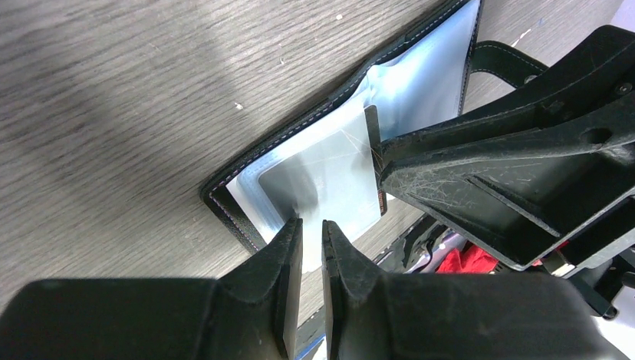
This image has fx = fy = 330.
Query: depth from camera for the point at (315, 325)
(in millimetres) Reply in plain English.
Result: The point at (315, 325) lies at roughly 290 millimetres from the camera.
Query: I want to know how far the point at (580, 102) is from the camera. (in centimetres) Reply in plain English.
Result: The point at (580, 102) sits 14 centimetres from the camera.
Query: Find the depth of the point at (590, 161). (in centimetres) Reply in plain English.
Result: In this image, the depth of the point at (590, 161) is roughly 13 centimetres.
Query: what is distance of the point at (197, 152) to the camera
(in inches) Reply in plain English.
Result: From the viewpoint of this photo, the point at (197, 152) is 4 inches away.
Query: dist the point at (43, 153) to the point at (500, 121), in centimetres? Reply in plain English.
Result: Between the point at (43, 153) and the point at (500, 121), the distance is 16 centimetres.
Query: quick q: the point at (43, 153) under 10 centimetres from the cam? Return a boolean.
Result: true
